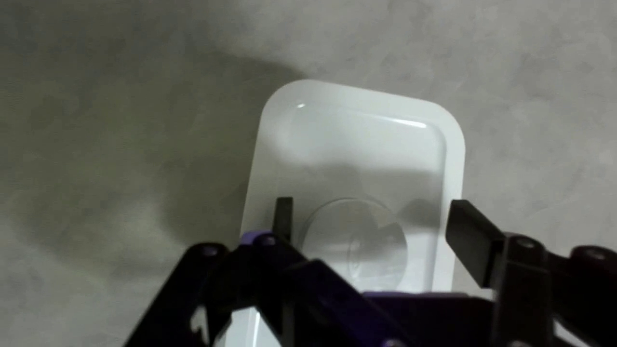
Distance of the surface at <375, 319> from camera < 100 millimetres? yes
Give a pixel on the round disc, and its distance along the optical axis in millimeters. <356, 240>, 170 millimetres
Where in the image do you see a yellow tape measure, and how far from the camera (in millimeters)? I don't see the yellow tape measure anywhere in the frame.
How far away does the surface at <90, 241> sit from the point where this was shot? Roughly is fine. Around 309 millimetres.
